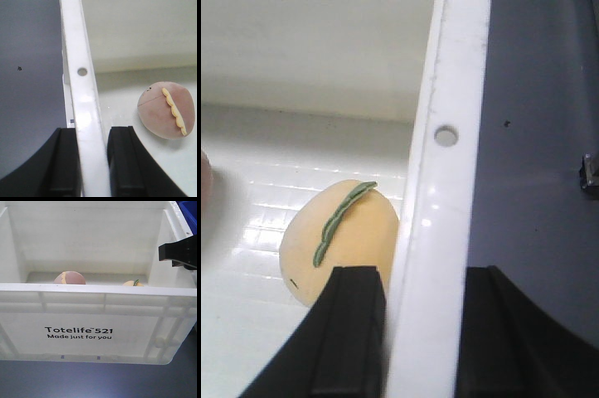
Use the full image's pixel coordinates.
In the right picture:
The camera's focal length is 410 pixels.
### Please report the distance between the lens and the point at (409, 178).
103 mm

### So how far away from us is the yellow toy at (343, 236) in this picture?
255 mm

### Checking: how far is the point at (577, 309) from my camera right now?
1067 mm

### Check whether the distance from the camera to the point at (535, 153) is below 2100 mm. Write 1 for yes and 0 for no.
1

